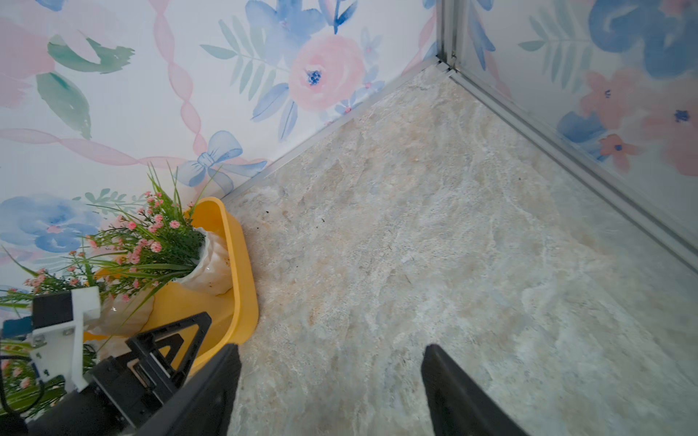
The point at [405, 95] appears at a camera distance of 49 cm.
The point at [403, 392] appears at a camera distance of 29 cm.
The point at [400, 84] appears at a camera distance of 47 cm.
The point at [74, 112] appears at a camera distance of 33 cm.
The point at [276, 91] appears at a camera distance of 41 cm.
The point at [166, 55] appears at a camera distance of 32 cm.
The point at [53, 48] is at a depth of 28 cm.
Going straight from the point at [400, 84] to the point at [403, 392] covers 47 cm.
